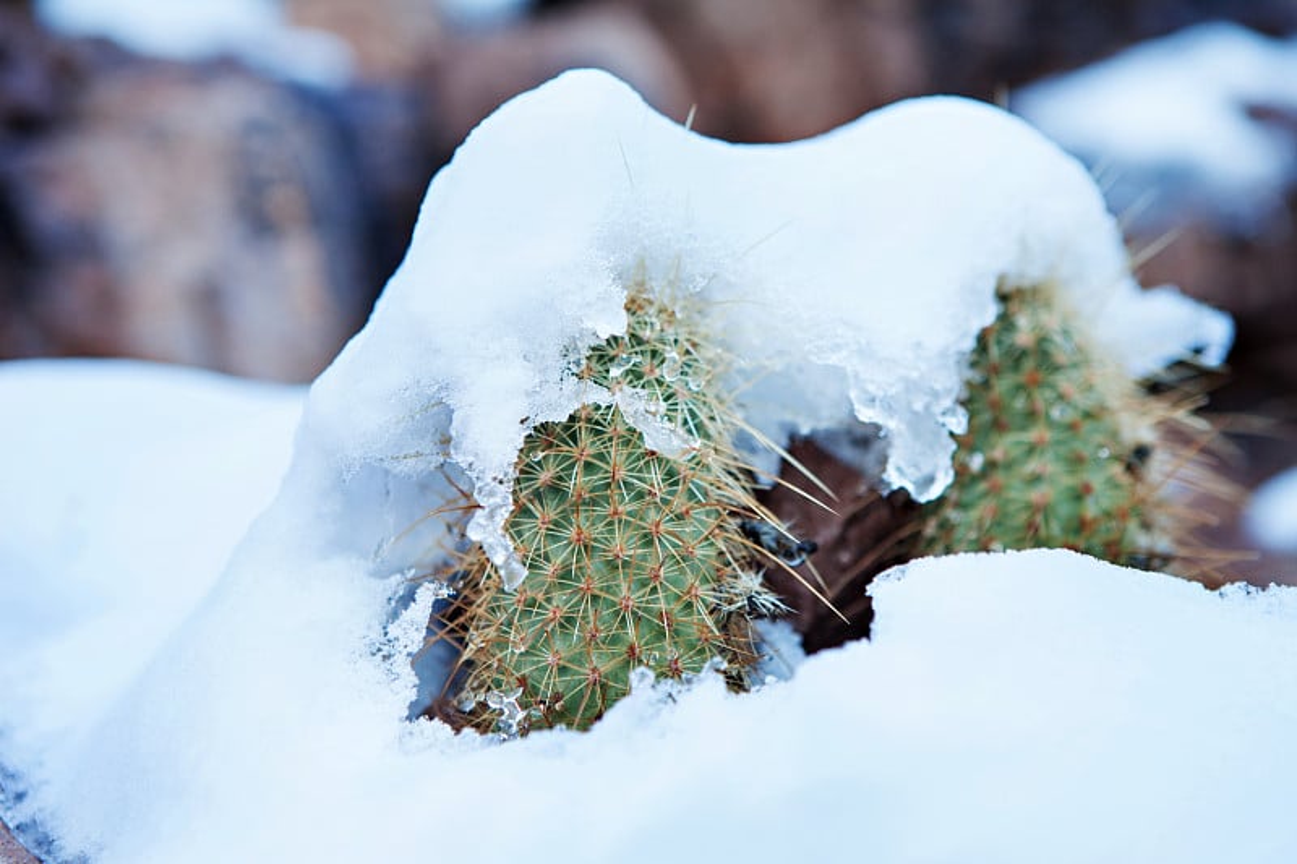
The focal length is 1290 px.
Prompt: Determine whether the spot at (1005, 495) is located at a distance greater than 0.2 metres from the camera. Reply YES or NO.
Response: YES.

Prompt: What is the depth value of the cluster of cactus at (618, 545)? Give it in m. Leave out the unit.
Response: 0.267

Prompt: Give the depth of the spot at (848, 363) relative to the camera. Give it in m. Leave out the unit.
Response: 0.307

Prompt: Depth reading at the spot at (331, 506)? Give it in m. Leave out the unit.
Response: 0.289

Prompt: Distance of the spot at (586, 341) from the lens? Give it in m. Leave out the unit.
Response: 0.277

